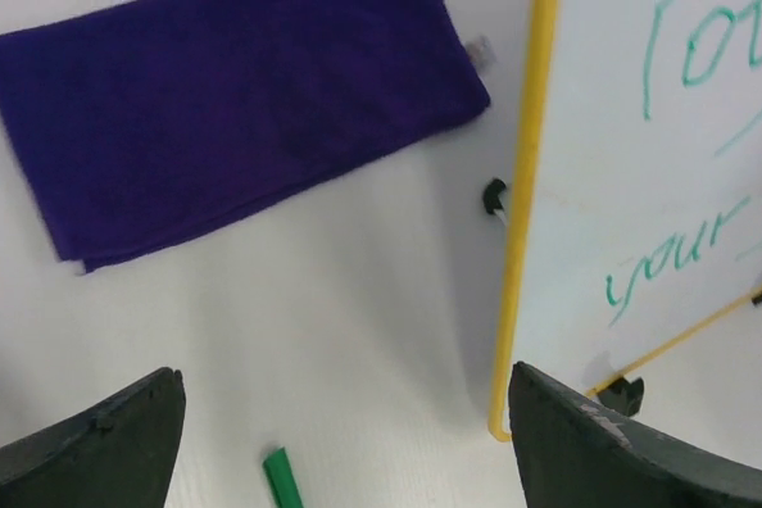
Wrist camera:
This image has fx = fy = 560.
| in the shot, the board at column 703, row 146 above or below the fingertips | above |
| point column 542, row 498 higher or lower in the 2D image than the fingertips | lower |
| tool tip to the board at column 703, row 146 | 0.187 m |
